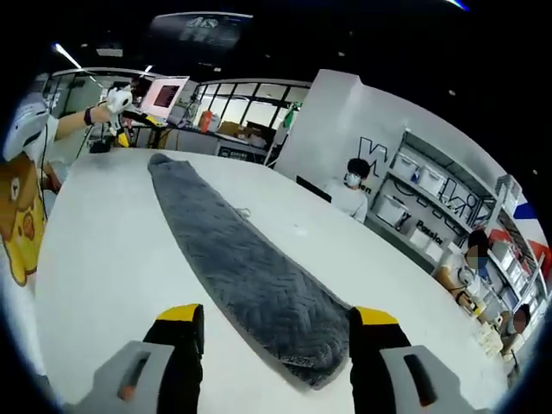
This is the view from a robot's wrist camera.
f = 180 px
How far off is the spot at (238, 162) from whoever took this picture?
~1012 mm
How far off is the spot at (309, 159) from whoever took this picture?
~2631 mm
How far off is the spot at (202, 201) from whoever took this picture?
~378 mm
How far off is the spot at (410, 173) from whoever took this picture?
~1576 mm
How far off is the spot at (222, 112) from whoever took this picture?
~4481 mm
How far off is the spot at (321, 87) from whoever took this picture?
~2318 mm
